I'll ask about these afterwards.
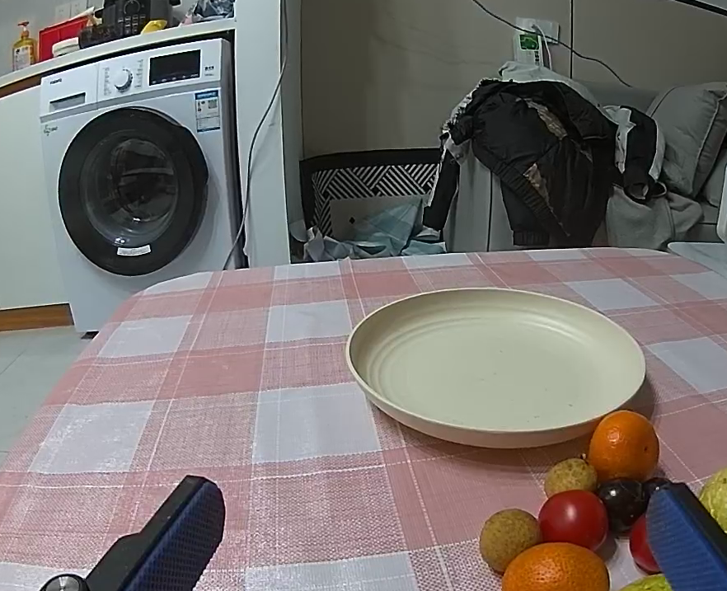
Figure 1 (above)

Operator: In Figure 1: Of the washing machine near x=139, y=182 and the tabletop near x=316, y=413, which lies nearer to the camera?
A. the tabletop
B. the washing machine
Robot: A. the tabletop
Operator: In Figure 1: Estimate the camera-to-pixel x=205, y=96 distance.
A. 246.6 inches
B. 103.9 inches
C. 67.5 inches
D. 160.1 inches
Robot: C. 67.5 inches
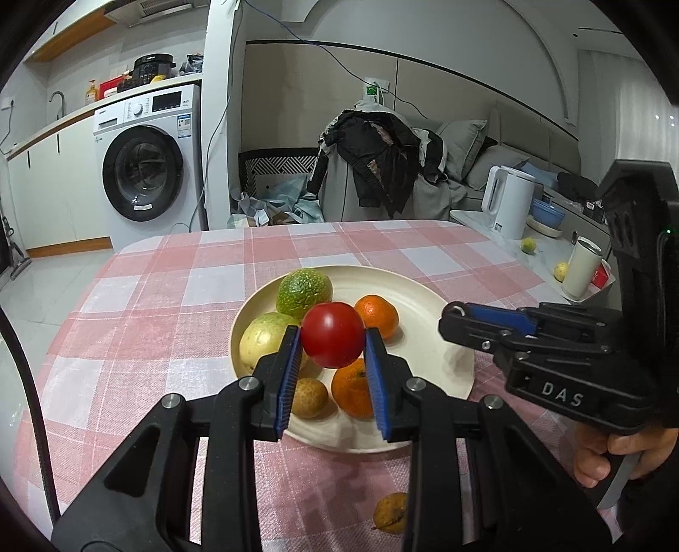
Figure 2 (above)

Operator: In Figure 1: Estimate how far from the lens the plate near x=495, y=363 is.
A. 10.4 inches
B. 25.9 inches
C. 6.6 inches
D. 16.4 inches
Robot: D. 16.4 inches
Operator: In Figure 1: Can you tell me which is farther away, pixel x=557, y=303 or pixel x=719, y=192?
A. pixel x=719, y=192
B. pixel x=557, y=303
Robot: A. pixel x=719, y=192
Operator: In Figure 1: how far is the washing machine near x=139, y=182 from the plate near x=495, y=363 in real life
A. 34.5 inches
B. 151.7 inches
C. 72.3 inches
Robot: C. 72.3 inches
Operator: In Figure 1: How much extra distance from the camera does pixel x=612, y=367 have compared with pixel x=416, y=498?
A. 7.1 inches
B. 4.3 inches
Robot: B. 4.3 inches
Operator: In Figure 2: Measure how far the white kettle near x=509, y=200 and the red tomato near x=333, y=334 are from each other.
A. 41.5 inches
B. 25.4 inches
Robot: A. 41.5 inches
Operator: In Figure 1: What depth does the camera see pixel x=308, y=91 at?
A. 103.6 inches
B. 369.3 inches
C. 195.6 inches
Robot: A. 103.6 inches
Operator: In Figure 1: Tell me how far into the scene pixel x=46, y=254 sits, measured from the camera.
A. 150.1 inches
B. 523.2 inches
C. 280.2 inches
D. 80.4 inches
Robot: D. 80.4 inches
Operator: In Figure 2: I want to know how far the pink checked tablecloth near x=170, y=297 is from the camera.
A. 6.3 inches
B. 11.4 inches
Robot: B. 11.4 inches
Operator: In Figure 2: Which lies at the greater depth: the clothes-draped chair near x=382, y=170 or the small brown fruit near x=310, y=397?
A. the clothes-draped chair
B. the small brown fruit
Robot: A. the clothes-draped chair
